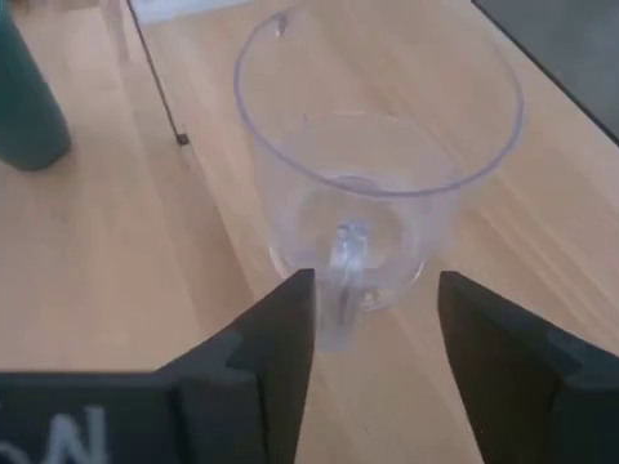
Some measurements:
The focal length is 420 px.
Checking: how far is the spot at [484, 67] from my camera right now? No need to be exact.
Around 24 centimeters
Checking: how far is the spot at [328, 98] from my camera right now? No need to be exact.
Around 22 centimeters
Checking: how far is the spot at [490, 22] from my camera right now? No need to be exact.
Around 25 centimeters
